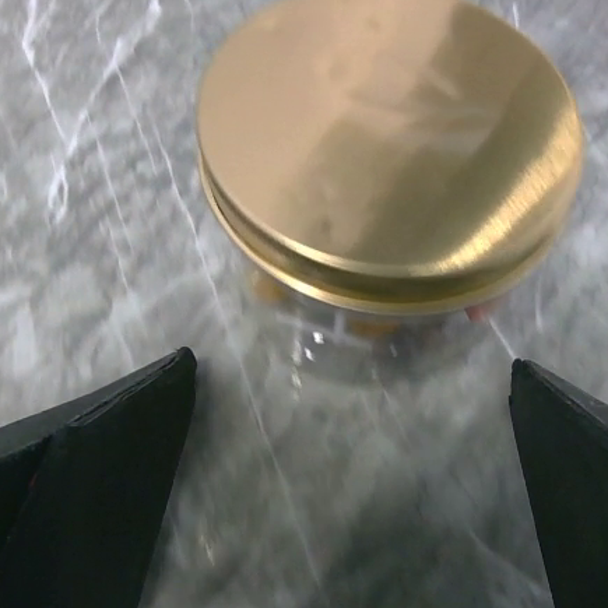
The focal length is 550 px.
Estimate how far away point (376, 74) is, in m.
0.117
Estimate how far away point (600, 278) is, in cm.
18.1
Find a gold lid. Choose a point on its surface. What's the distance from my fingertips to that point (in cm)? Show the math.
Where the fingertips would meet: pixel (350, 369), depth ≈ 14.9 cm
Gold lid: pixel (392, 139), depth ≈ 11.0 cm
Ahead = object depth − fingertip depth = 11.0 − 14.9 = -3.9 cm
Right of the fingertips ≈ 1.0 cm
Down from the fingertips ≈ -5.1 cm
Distance = √(ahead² + right² + down²) = √((-3.9)² + 1.0² + (-5.1)²) = 6.5 cm
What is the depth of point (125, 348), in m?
0.155
